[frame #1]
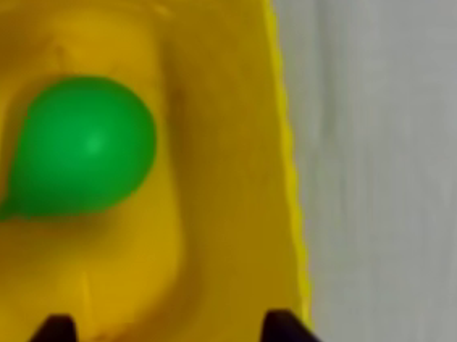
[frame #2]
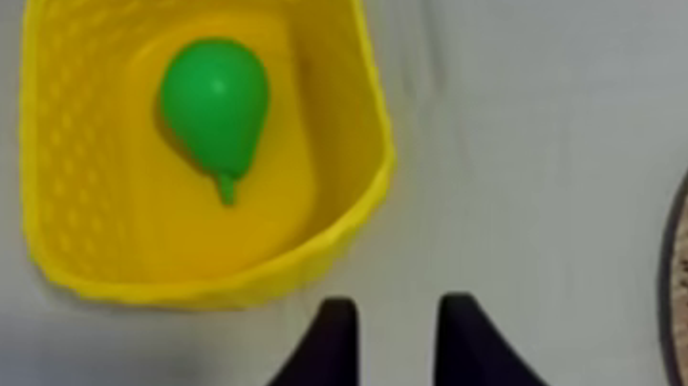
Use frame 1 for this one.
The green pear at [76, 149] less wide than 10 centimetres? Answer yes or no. yes
